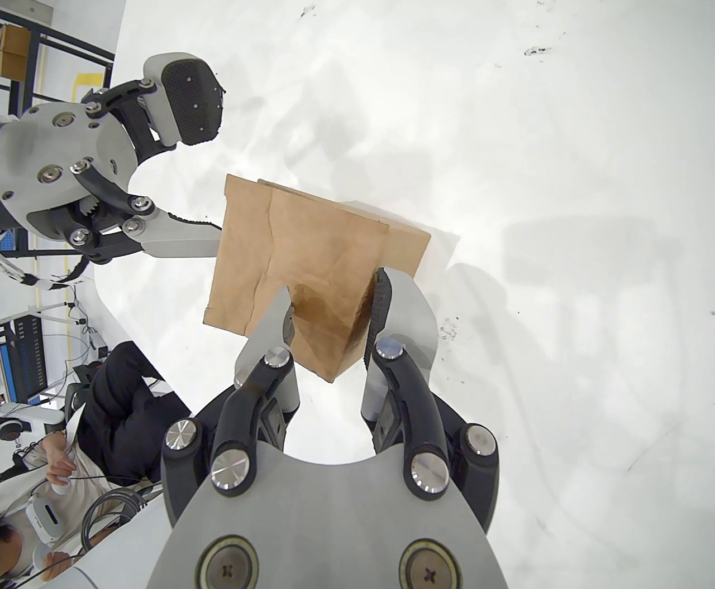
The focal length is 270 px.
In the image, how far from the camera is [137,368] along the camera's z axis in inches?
38.52

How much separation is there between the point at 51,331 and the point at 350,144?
12.190ft

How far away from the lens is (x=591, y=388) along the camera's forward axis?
5.23 inches

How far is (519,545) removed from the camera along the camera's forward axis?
0.159m

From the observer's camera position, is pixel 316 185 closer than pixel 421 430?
No

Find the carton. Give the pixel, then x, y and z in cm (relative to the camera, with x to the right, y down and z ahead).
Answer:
(314, 261), at (-1.1, -1.1, 11.8)

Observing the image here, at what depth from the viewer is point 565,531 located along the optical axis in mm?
143

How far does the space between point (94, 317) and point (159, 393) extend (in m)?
1.978

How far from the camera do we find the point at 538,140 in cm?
13.5

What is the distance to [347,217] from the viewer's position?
109mm

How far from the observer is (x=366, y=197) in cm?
19.4

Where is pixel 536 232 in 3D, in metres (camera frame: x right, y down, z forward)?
(0.110, -0.030, 0.140)

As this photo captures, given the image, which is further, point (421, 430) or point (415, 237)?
point (415, 237)

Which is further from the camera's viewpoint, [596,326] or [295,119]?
[295,119]

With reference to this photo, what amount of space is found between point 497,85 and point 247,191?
152 mm

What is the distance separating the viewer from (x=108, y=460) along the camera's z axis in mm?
910

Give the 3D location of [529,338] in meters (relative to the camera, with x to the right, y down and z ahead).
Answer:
(0.111, 0.030, 0.148)
